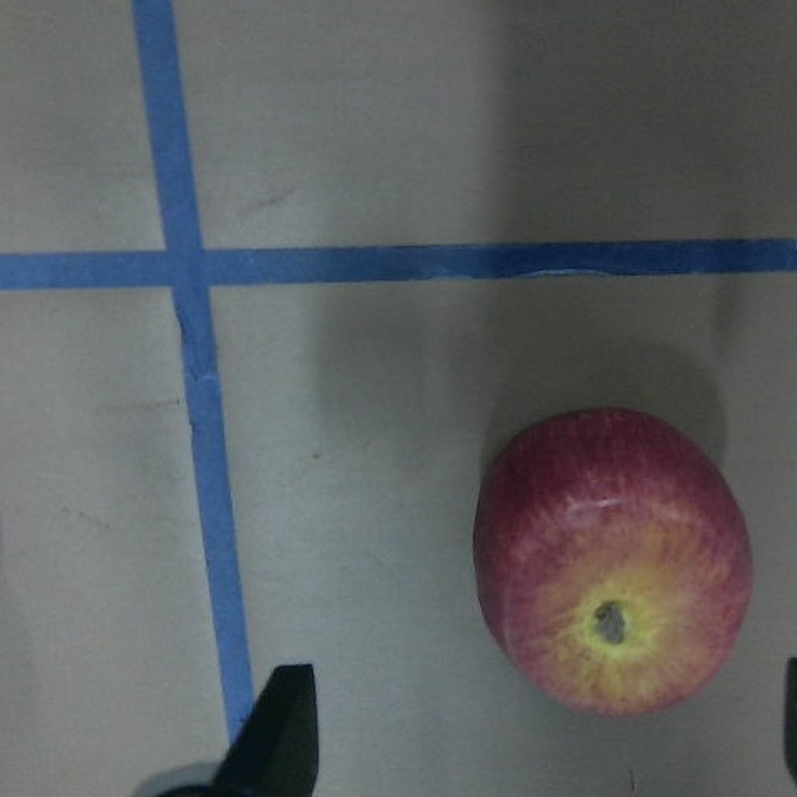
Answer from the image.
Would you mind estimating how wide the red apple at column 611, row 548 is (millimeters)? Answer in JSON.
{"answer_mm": 69}
